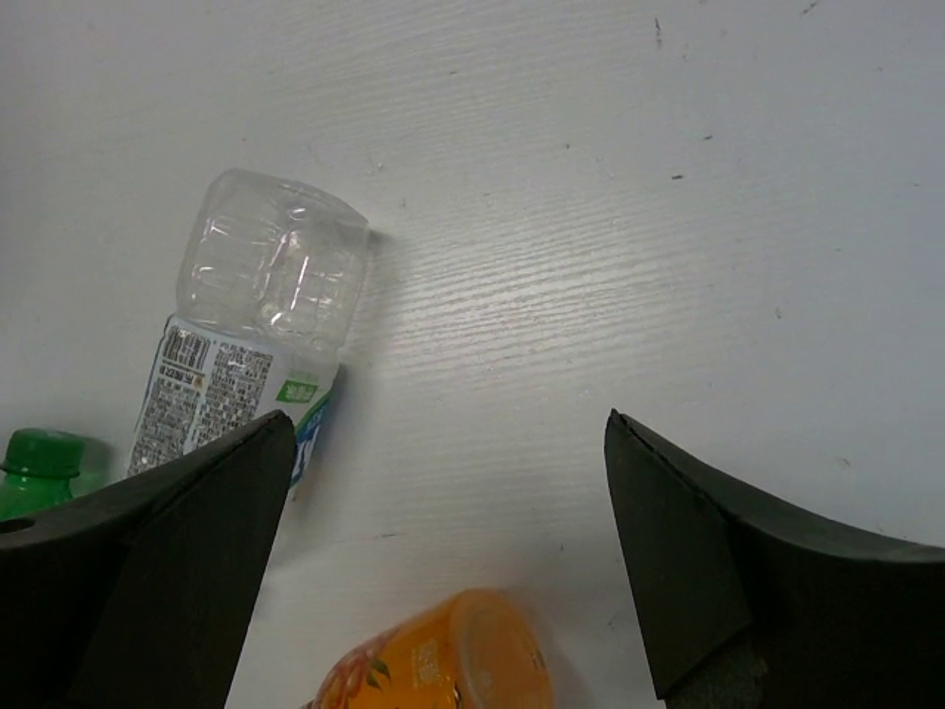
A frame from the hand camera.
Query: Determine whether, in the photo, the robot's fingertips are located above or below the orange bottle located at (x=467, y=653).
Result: The robot's fingertips appear above the orange bottle located at (x=467, y=653) in the photo.
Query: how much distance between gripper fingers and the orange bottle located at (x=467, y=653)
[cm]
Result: The gap between the jaw tips and the orange bottle located at (x=467, y=653) is about 9.9 centimetres.
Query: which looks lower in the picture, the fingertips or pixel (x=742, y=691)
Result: Pixel (x=742, y=691) is lower in the picture.
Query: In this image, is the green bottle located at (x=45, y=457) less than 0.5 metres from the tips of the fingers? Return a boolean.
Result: true
